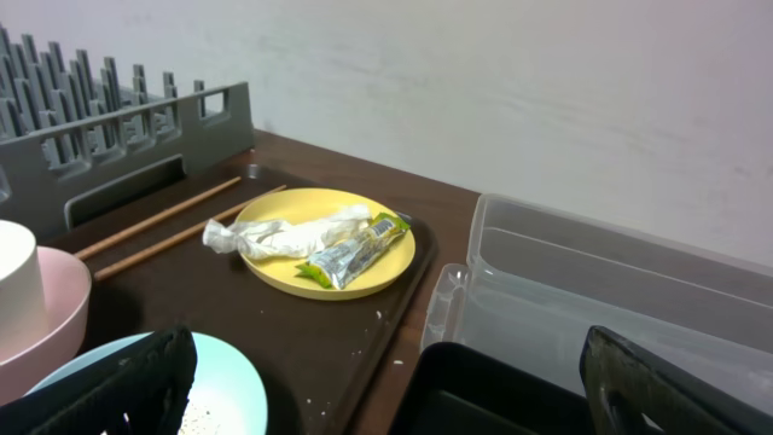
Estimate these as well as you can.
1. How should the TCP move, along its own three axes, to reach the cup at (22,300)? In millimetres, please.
left: 196, down: 58, forward: 99
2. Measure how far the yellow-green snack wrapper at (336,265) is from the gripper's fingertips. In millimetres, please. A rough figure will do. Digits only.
273
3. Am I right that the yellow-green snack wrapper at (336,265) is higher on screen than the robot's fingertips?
yes
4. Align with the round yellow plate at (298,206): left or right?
left
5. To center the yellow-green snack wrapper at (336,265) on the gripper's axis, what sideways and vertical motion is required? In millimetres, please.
left: 45, down: 121
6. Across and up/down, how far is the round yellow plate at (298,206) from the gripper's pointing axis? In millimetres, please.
left: 102, down: 110
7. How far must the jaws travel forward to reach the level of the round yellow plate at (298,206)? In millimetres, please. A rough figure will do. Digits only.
353
